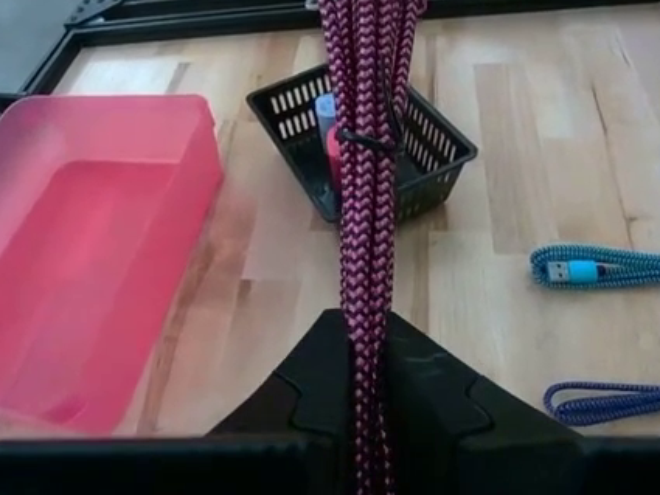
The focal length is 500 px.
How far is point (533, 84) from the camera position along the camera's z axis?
44.3 cm

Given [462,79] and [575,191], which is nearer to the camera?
[575,191]

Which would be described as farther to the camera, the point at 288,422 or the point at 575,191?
the point at 575,191

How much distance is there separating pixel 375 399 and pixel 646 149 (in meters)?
0.386

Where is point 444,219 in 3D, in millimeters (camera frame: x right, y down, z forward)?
(83, -20, 368)

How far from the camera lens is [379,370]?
89 millimetres

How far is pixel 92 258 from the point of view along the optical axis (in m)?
0.389

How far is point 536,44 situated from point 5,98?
0.520 meters

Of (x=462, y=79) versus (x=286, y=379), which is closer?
(x=286, y=379)

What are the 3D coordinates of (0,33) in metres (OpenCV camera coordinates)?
(-1.623, -1.056, 2.398)

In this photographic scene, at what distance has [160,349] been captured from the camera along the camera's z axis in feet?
1.093

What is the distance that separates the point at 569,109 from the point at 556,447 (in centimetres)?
44.1

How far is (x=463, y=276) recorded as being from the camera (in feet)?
1.107

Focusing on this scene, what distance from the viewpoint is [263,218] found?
39.3cm

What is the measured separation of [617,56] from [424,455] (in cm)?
49.5

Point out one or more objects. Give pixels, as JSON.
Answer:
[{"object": "black basket", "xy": [435, 163]}]

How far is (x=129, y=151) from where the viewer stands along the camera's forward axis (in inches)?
17.49

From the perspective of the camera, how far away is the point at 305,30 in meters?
0.544
